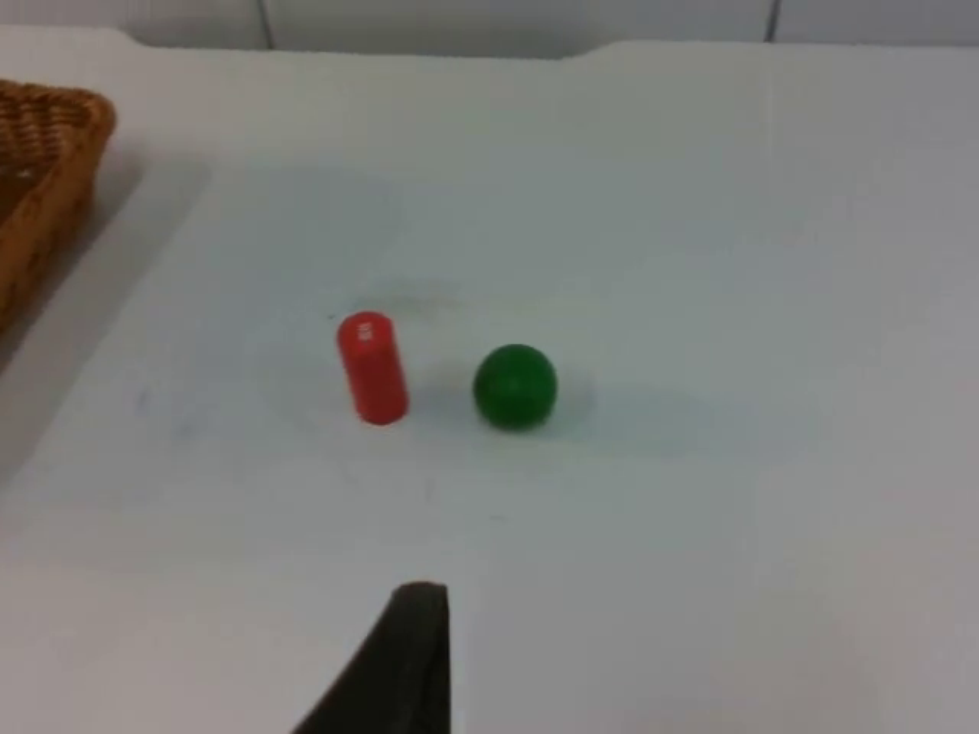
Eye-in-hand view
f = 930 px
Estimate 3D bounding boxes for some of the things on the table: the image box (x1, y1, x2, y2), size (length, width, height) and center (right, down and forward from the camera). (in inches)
- red cylinder: [337, 312, 408, 425]; [1.1, 0.9, 2.3]; [-2.3, 0.2, 18.7] in
- green ball: [473, 344, 558, 431]; [1.6, 1.4, 1.5]; [0.5, 0.6, 18.6] in

